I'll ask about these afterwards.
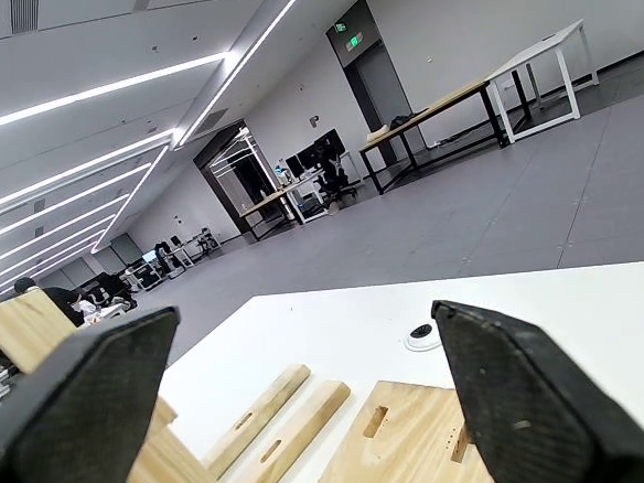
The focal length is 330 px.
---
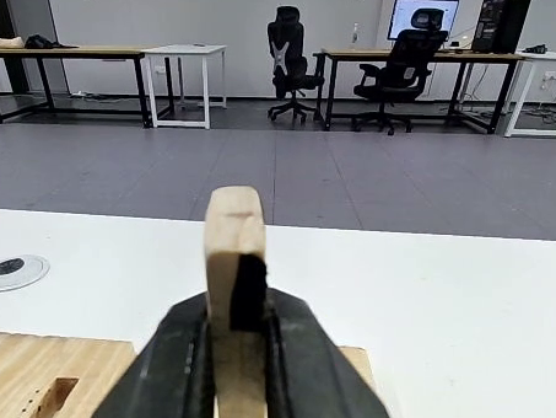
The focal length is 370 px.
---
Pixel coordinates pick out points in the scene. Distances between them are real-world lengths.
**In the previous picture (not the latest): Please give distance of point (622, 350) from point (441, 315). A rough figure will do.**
about 11 in

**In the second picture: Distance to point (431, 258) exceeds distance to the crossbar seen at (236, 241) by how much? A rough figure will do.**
about 11 in

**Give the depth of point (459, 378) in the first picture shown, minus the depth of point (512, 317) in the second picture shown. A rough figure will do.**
-8 in

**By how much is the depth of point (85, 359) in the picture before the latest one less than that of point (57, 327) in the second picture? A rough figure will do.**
7 in

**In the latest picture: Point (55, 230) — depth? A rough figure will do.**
about 15 in

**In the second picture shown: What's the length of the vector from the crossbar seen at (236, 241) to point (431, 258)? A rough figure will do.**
about 13 in

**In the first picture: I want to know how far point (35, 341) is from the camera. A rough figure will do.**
about 8 in

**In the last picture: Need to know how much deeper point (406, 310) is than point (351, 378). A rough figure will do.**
about 9 in

